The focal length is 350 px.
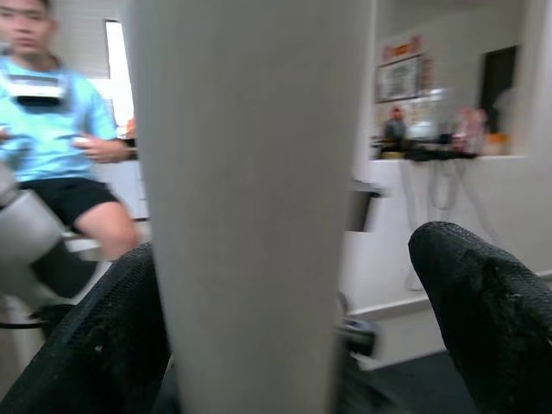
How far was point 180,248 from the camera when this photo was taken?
0.061 metres

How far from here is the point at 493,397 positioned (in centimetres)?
6.5

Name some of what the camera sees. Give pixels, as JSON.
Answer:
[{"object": "light blue shirt", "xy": [48, 129]}]

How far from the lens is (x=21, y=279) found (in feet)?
0.961

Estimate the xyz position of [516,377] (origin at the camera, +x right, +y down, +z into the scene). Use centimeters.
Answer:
(4.2, 3.0, 6.0)

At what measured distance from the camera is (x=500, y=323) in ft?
0.202

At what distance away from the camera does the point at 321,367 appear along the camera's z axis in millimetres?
73

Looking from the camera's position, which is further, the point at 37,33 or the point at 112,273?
the point at 37,33

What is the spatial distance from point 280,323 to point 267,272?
11 millimetres

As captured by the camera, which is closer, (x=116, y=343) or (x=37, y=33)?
(x=116, y=343)

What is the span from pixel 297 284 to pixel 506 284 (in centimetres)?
3.8

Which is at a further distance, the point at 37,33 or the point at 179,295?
the point at 37,33

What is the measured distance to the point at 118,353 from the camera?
63 mm

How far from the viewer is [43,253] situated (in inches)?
11.70

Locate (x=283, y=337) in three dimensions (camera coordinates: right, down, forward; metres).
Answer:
(0.001, 0.024, 0.063)

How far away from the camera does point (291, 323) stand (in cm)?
6.3

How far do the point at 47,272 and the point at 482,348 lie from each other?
0.336 metres

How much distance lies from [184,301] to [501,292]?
0.189 feet
